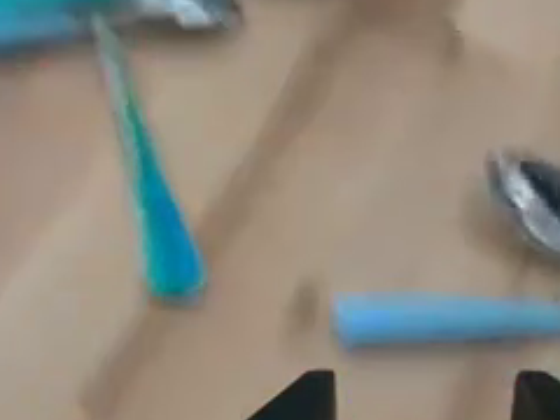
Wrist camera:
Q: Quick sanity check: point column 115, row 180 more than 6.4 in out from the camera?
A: yes
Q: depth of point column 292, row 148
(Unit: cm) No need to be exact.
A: about 30 cm
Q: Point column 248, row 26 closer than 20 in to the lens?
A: yes
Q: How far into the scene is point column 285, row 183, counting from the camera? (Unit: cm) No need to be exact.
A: about 29 cm
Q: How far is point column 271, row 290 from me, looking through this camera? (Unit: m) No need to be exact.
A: about 0.27 m
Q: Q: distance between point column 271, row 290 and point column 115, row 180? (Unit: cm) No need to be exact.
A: about 7 cm
